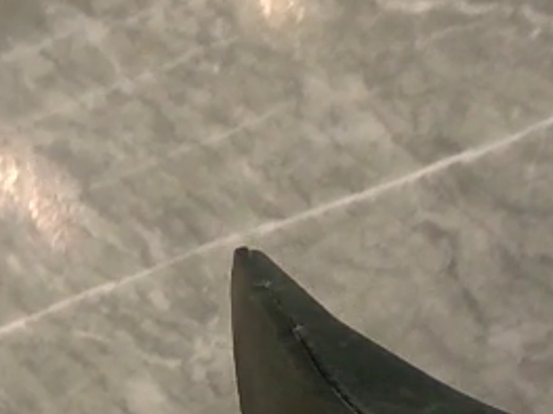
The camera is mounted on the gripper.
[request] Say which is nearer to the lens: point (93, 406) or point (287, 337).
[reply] point (287, 337)
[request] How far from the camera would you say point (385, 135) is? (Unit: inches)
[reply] 12.8 inches
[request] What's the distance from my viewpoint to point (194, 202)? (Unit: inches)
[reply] 13.0 inches
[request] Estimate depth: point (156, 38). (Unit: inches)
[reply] 12.9 inches
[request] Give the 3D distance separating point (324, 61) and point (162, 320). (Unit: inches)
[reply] 4.7 inches
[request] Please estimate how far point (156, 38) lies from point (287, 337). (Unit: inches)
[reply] 9.6 inches
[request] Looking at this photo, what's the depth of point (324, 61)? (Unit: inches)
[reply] 12.8 inches
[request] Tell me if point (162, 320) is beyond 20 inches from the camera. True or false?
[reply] false
